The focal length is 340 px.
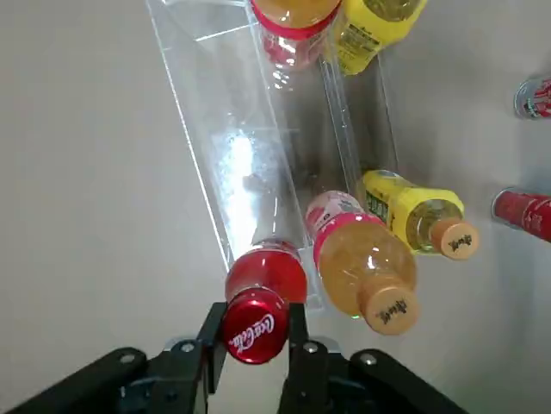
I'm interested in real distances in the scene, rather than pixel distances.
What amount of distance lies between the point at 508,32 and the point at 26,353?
83.4 centimetres

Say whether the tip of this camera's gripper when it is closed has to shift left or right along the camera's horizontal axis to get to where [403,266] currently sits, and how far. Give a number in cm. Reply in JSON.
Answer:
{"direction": "right", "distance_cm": 9.0}

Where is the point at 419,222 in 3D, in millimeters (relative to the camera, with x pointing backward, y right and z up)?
(-282, 121, -9)

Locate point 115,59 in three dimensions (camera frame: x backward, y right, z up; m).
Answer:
(-0.433, -0.211, 0.198)

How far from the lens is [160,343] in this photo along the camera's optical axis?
1.714 ft

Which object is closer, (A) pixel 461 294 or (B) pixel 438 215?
(B) pixel 438 215

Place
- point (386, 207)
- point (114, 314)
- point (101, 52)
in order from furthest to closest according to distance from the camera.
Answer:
point (114, 314), point (101, 52), point (386, 207)

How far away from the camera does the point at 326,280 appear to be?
22.6 cm

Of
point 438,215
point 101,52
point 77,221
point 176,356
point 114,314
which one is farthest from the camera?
point 114,314

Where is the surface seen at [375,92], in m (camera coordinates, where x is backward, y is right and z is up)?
(-0.434, 0.129, 0.155)

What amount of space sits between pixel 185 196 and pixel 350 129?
0.24 metres

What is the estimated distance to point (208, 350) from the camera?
11.5 cm

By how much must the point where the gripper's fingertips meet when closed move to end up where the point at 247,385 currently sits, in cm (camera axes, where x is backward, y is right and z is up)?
(-37.9, -3.9, -23.0)

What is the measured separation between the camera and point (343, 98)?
437 millimetres

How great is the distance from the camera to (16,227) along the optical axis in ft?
1.59

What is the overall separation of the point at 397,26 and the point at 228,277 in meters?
0.23

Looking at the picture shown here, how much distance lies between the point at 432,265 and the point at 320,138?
24.6 cm

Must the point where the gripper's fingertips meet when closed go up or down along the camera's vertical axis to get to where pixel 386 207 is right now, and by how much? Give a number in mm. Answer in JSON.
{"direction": "up", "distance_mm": 55}

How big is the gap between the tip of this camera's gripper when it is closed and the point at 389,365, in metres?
0.07

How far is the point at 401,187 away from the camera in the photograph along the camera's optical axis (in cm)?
33.1

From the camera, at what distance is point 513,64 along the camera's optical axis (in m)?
0.42

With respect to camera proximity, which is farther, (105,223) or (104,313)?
(104,313)

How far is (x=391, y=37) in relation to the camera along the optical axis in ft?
0.88

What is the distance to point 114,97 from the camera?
0.44 meters

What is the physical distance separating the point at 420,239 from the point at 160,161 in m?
0.35

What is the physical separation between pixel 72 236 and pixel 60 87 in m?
0.21
